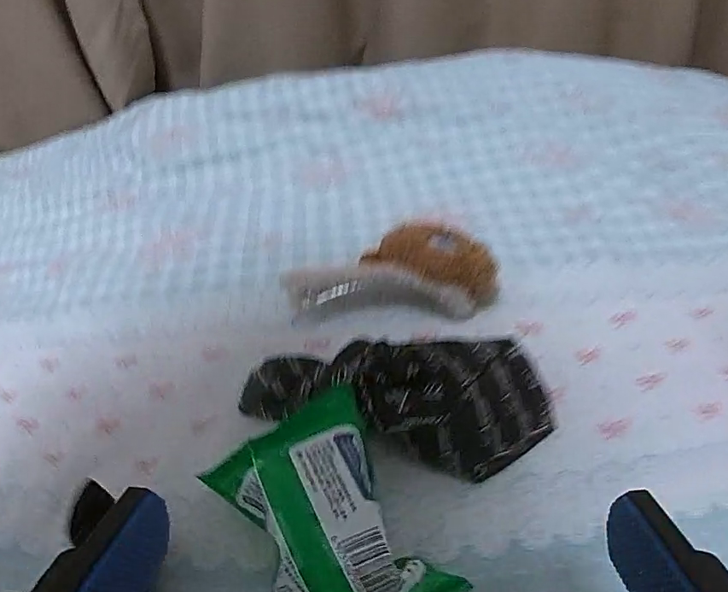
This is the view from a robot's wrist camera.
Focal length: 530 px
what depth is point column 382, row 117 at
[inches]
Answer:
18.0 in
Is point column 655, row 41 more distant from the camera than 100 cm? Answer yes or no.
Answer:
No
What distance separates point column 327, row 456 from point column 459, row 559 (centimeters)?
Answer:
7.4 cm
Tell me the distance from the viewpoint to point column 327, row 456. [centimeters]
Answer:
19.3 cm
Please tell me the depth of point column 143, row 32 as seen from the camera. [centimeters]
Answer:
57.4 cm
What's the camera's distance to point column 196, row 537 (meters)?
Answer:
0.215 m
